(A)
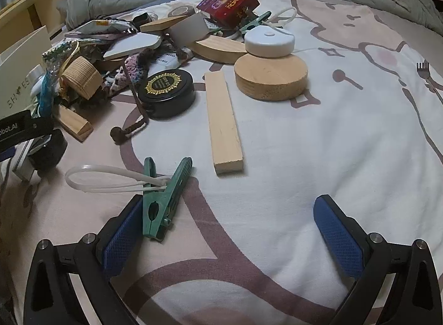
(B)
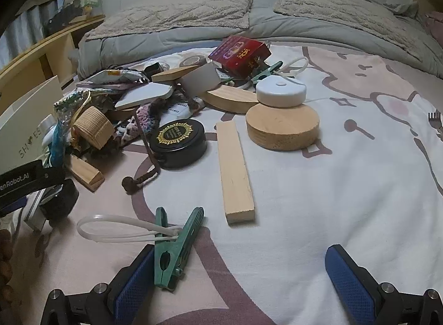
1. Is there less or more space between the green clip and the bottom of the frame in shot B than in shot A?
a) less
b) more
a)
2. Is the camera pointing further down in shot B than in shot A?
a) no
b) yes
a)
